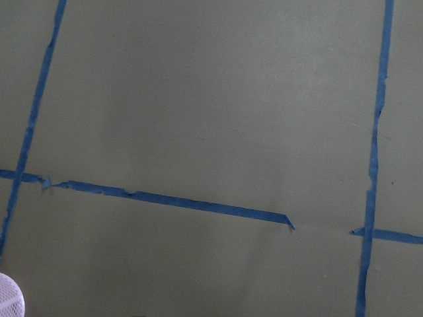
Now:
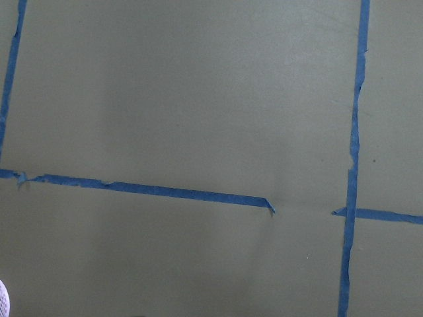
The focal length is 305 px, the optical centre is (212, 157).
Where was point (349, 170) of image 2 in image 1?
[367, 191]
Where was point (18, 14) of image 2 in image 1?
[54, 25]
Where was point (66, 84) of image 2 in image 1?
[96, 94]
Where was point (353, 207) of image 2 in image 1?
[371, 228]
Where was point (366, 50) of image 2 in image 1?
[386, 77]
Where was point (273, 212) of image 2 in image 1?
[293, 229]
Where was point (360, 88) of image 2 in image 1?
[380, 112]
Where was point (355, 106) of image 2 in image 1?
[375, 129]
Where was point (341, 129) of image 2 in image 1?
[361, 151]
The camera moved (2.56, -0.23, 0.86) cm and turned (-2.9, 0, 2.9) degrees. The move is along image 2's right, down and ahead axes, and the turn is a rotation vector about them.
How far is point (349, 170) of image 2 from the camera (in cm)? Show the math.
Same point in image 1: (367, 191)
Lens distortion: small
With the camera's turn undone = (367, 191) rotated by (2.9, 0, -2.9) degrees = (368, 168)
Shift in x = 368 - 349 = 19 px
Pixels from centre = 368 - 212 = 156 px
Depth = (focal length * move right - pixels from centre * move ahead) / shift = (305 * 2.56 - 156 * 0.86) / 19 = (780.8 - 134.16) / 19 = 646.64 / 19 = 34.0 cm
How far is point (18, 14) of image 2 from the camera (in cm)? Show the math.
Same point in image 1: (54, 25)
Lens distortion: small
With the camera's turn undone = (54, 25) rotated by (2.9, 0, -2.9) degrees = (43, 15)
Shift in x = 43 - 18 = 25 px
Pixels from centre = 43 - 212 = -169 px
Depth = (focal length * move right - pixels from centre * move ahead) / shift = (305 * 2.56 - (-169) * 0.86) / 25 = (780.8 - (-145.34)) / 25 = 926.14 / 25 = 37.0 cm
